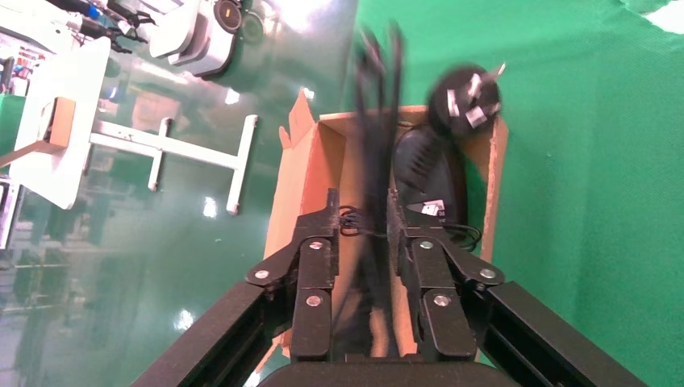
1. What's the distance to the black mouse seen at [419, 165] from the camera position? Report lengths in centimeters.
About 29.1 centimeters.
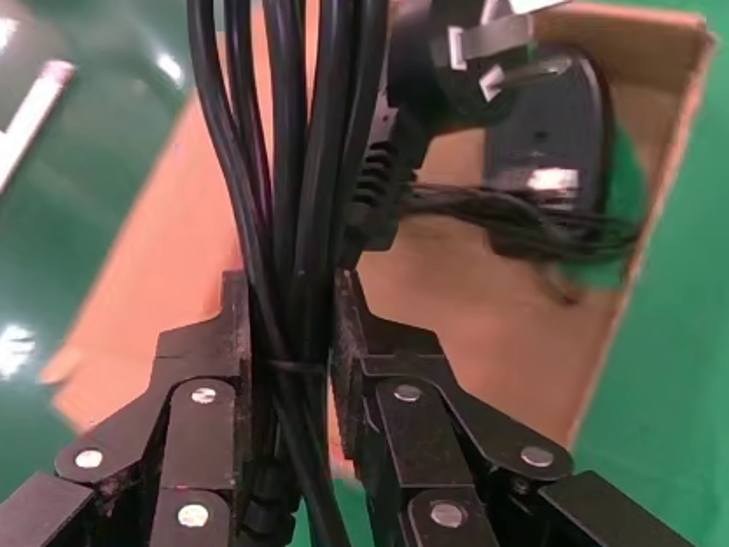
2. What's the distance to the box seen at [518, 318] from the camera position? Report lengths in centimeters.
About 37.5 centimeters.
